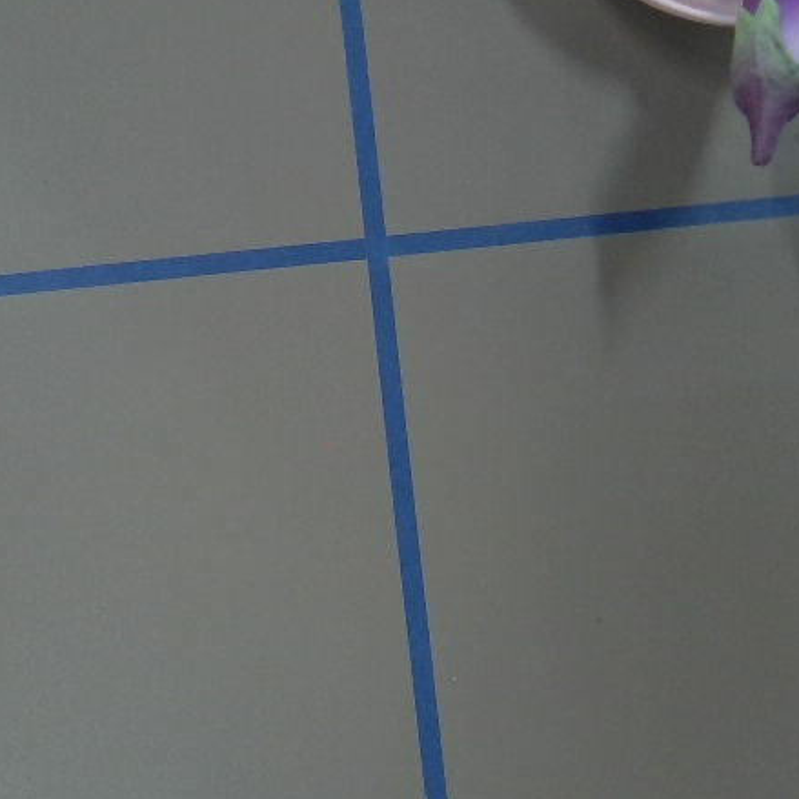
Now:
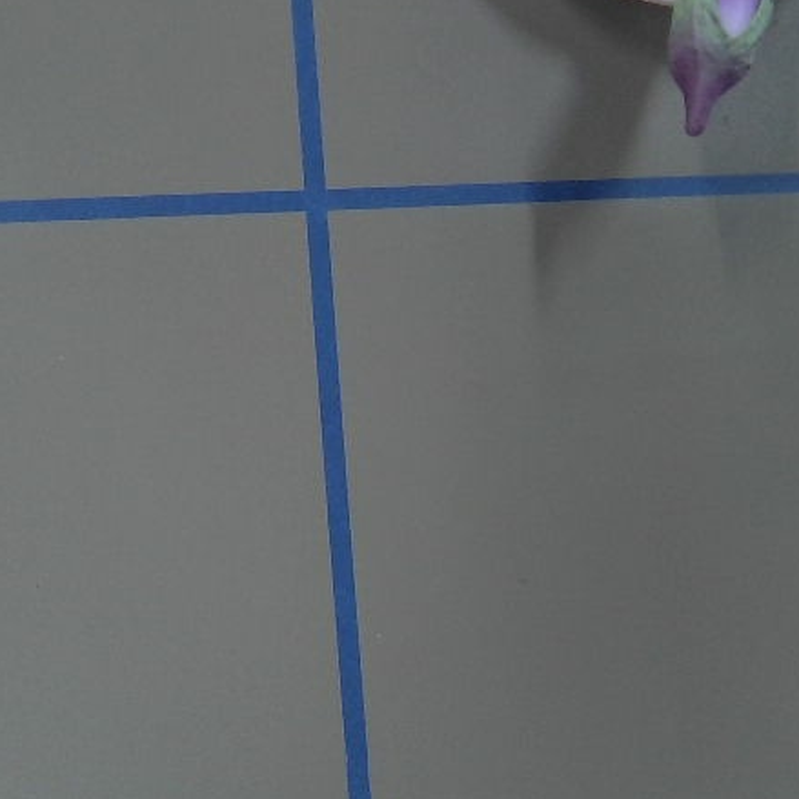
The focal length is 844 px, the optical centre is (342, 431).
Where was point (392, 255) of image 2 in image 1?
[454, 298]
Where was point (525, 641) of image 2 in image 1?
[604, 681]
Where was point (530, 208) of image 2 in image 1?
[595, 242]
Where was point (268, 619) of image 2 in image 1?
[345, 663]
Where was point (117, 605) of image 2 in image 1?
[199, 651]
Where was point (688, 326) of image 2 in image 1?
[765, 353]
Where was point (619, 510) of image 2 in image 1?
[699, 545]
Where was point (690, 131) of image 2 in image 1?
[757, 162]
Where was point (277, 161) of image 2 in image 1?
[337, 210]
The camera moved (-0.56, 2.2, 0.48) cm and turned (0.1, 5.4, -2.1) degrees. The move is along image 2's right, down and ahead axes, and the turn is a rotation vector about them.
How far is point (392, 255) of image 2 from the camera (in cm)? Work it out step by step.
Match in image 1: (454, 298)
Lens distortion: small
With the camera's turn undone = (454, 298) rotated by (-0.1, -5.4, 2.1) degrees = (379, 303)
Disparity in y = 303 - 255 = 48 px
Pixels from centre = 303 - 431 = -128 px
Depth = (focal length * move down - pixels from centre * move ahead) / disparity = (844 * 2.2 - (-128) * 0.48) / 48 = (1856.8 - (-61.44)) / 48 = 1918.24 / 48 = 40.0 cm
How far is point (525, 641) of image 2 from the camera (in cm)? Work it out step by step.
Match in image 1: (604, 681)
Lens distortion: small
With the camera's turn undone = (604, 681) rotated by (-0.1, -5.4, 2.1) degrees = (510, 684)
Disparity in y = 684 - 641 = 43 px
Pixels from centre = 684 - 431 = 253 px
Depth = (focal length * move down - pixels from centre * move ahead) / disparity = (844 * 2.2 - 253 * 0.48) / 43 = (1856.8 - 121.44) / 43 = 1735.36 / 43 = 40.4 cm
